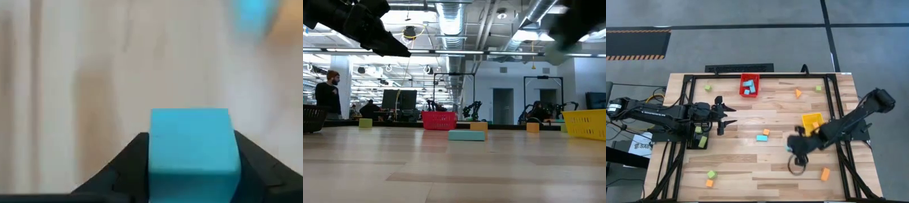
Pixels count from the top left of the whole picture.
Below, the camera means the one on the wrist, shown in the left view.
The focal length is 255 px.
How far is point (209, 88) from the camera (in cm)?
22.6
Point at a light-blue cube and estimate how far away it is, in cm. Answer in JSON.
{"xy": [194, 154], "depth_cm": 7.9}
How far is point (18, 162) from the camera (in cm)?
23.0
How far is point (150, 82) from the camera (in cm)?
23.2
